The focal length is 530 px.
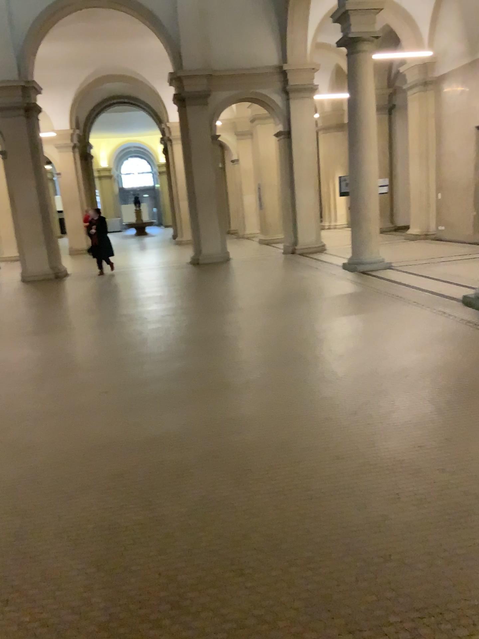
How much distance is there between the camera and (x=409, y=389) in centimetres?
413

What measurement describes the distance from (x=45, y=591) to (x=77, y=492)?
2.64 feet

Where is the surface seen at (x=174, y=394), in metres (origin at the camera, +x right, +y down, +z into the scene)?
(-0.53, 0.68, 4.41)

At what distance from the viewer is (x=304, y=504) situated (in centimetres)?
271

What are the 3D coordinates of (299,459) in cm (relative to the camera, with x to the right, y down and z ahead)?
(37, 88, 319)

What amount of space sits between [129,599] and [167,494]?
78 cm

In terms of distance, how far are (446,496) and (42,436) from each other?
2.70 meters

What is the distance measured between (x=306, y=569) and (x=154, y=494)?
1.02m

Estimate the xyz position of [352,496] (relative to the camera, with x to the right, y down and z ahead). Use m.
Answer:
(0.58, 0.95, 2.74)

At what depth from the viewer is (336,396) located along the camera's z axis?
4113 millimetres

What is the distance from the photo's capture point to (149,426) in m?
3.83

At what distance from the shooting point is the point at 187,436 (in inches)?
143

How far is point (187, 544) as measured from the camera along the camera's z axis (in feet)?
8.09

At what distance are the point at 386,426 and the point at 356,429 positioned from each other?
0.20 m

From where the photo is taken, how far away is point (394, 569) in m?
2.19

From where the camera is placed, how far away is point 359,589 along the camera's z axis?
2.10 m

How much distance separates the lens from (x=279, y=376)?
4637mm
